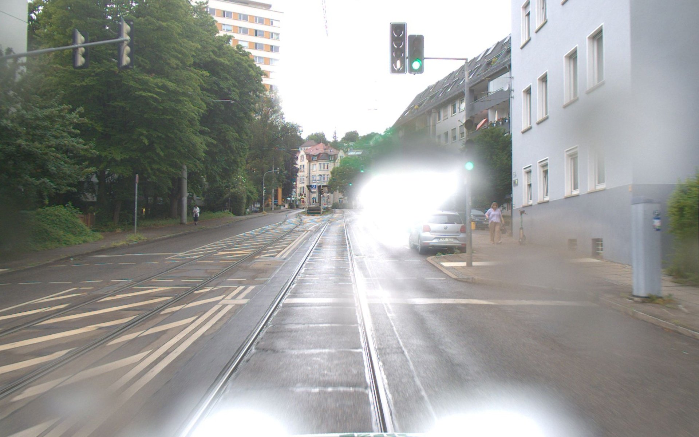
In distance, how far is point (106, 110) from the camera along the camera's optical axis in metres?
34.6

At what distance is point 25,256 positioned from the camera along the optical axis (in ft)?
71.5

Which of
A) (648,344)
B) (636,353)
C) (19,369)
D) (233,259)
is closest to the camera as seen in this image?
(19,369)

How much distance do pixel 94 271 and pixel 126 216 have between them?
19.3 meters

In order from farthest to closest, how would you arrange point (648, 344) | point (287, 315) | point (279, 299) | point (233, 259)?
point (233, 259), point (279, 299), point (287, 315), point (648, 344)

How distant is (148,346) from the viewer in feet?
23.8

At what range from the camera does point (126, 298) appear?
11365mm

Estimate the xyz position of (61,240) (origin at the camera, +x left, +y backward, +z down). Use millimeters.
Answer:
(12483, -24995, 1020)

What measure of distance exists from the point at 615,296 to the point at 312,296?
5.55 meters

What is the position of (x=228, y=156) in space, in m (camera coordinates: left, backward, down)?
(10.79, -50.11, -4.80)

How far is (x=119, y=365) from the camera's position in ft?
21.4

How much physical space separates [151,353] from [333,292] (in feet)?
17.3

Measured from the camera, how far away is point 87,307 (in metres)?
10.4

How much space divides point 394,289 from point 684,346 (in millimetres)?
5944

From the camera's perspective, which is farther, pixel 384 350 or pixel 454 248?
pixel 454 248

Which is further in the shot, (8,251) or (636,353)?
(8,251)

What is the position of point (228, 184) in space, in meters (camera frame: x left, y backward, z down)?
(13.32, -61.65, -3.06)

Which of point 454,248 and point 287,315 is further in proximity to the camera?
point 454,248

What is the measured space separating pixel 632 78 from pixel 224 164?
4761 centimetres

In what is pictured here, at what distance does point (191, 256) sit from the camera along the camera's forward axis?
2124cm

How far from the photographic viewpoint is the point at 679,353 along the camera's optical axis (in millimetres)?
6920

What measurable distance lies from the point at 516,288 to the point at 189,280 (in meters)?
7.62

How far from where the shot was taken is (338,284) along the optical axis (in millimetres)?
12971
